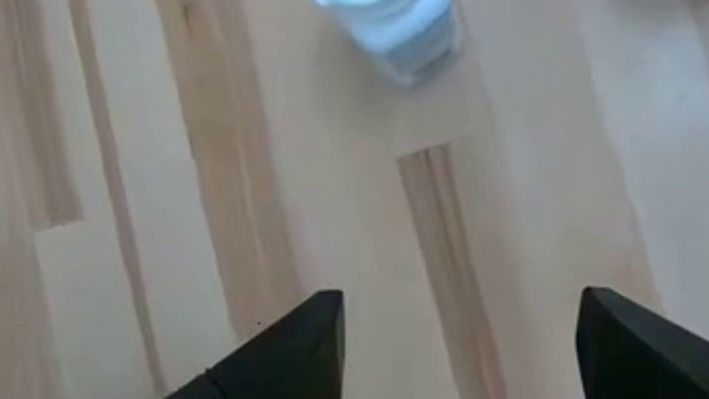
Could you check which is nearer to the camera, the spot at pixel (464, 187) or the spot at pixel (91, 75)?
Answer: The spot at pixel (464, 187)
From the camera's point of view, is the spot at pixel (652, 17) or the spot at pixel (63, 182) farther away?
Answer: The spot at pixel (63, 182)
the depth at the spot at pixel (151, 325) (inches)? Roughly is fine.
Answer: 12 in
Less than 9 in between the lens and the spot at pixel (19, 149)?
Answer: No
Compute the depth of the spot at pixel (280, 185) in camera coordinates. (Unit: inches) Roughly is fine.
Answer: 12 in
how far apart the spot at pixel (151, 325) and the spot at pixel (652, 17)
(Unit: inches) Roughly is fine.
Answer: 10 in
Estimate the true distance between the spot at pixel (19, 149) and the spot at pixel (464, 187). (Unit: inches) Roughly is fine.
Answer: 8 in
